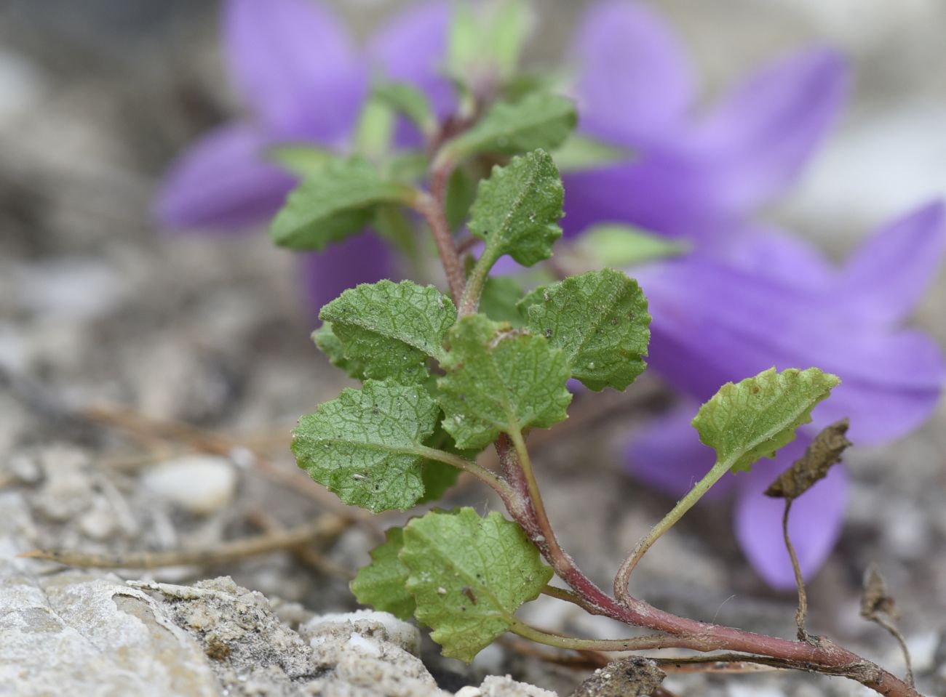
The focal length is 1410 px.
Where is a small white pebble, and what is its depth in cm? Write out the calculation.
Pixel: (194, 482)
Endpoints: (141, 478), (236, 485)
Span in pixels = sqrt((236 - 141)^2 + (485 - 478)^2) = 95 px
Physical span: about 1.0 cm
Depth = focal length * physical span / span in pixels = 1410 * 1.0 / 95 = 14.8 cm
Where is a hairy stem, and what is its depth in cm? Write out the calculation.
Pixel: (628, 604)
Endpoints: (416, 207), (885, 694)
Span in pixels = sqrt((885 - 416)^2 + (694 - 207)^2) = 676 px
Physical span: about 5.2 cm
Depth = focal length * physical span / span in pixels = 1410 * 5.2 / 676 = 10.8 cm
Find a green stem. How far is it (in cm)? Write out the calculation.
Pixel: (586, 643)
Endpoints: (509, 630), (672, 645)
Span in pixels = sqrt((672 - 509)^2 + (645 - 630)^2) = 164 px
Physical span: about 1.3 cm
Depth = focal length * physical span / span in pixels = 1410 * 1.3 / 164 = 11.2 cm
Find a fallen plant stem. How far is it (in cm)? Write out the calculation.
Pixel: (204, 557)
Endpoints: (22, 557), (343, 530)
Span in pixels = sqrt((343 - 22)^2 + (557 - 530)^2) = 322 px
Physical span: about 3.1 cm
Depth = focal length * physical span / span in pixels = 1410 * 3.1 / 322 = 13.6 cm
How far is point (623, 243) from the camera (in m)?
0.150
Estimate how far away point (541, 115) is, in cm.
13.3
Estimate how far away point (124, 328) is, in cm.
20.0
